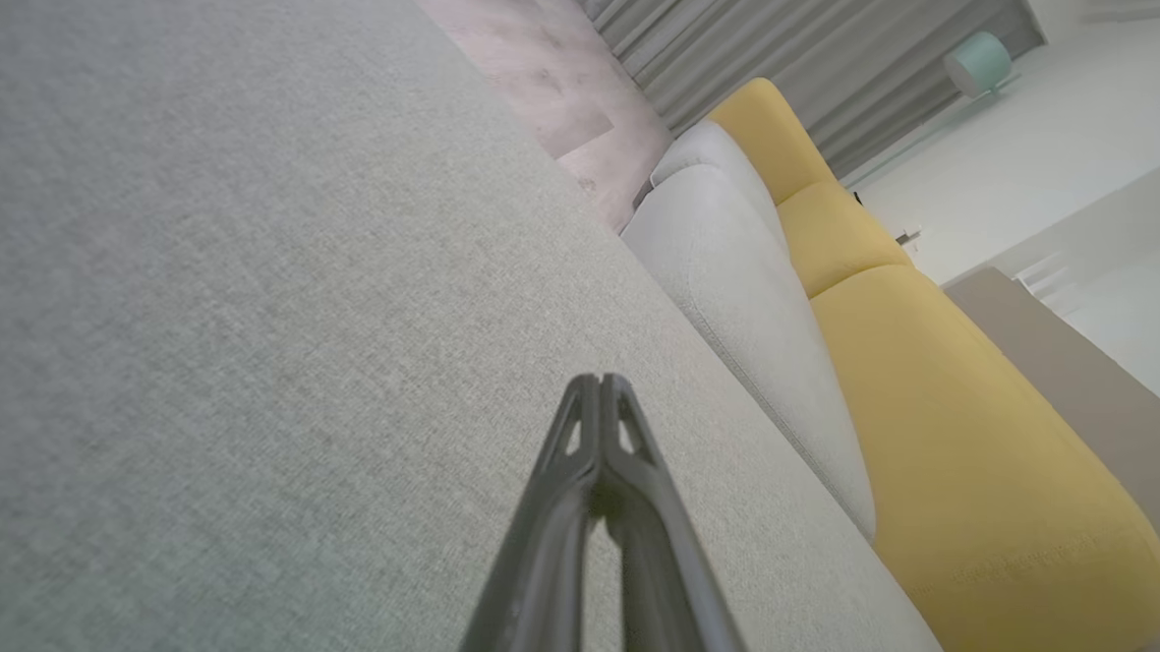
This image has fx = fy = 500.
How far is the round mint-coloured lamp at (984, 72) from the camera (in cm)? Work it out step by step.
True size ≈ 30.6 cm
Edges: (960, 43), (998, 88)
Size in the image = √((998 - 960)² + (88 - 43)²) = 59 px
Depth = focal length · true size / size in the image = 500 · 30.6 / 59 = 259.3 cm
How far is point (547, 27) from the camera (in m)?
2.220
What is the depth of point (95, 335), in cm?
11.3
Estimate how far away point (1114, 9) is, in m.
2.375
